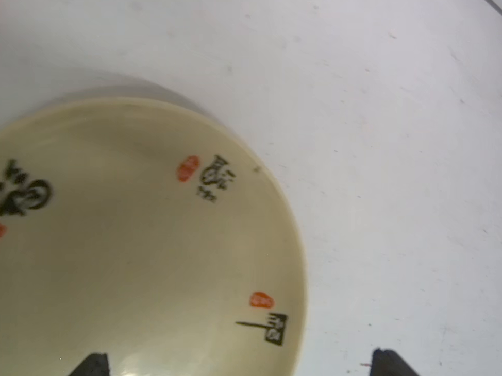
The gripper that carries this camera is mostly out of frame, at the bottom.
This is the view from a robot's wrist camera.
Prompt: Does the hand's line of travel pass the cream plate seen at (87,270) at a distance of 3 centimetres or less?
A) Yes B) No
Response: B)

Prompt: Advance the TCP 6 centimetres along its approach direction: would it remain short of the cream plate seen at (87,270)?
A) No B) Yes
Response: A)

